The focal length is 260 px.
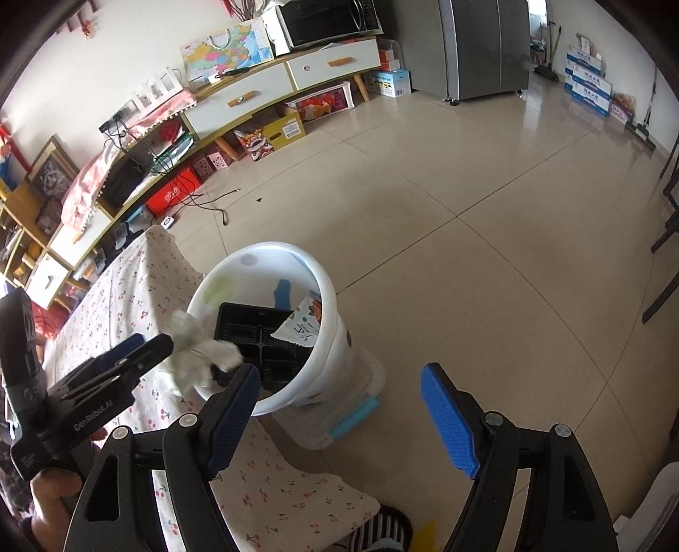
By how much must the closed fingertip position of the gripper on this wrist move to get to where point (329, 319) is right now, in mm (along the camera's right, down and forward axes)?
(-11, -18, 97)

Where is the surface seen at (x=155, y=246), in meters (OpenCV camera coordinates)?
(-0.347, -0.098, 0.392)

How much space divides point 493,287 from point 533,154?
2.327 ft

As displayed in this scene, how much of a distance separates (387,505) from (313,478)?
19.1cm

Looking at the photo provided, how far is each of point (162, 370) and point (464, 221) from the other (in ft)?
2.333

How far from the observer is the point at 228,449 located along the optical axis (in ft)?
0.230

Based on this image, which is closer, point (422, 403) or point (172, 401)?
point (172, 401)

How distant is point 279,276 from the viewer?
0.337 m

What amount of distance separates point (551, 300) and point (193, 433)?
2.237 ft

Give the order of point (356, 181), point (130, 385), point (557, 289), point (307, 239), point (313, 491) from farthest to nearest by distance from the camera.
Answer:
point (356, 181)
point (307, 239)
point (557, 289)
point (313, 491)
point (130, 385)

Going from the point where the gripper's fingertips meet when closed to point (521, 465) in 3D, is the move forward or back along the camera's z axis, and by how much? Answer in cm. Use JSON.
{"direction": "back", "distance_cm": 7.4}

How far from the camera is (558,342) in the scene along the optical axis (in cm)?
42.9

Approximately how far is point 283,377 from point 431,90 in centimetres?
149.6

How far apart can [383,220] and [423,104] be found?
0.901m

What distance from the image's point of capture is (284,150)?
998 mm

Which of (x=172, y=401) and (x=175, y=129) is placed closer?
(x=172, y=401)

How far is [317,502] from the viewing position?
0.786 feet

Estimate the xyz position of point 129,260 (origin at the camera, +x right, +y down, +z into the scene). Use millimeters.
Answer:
(-385, -70, 358)

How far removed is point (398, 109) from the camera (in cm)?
101.6

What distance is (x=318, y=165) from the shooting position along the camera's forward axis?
873 millimetres

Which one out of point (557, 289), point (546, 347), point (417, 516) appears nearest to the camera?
point (417, 516)

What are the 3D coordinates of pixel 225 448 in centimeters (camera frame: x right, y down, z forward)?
(-3.7, 4.8, 6.9)

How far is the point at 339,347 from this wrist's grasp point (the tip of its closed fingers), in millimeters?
151

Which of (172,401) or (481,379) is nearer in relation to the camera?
(172,401)

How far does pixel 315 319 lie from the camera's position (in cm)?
33.9

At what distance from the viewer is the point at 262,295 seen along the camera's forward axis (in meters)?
0.361

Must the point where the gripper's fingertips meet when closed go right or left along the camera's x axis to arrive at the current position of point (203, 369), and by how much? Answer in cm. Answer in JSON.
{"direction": "left", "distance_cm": 13.3}
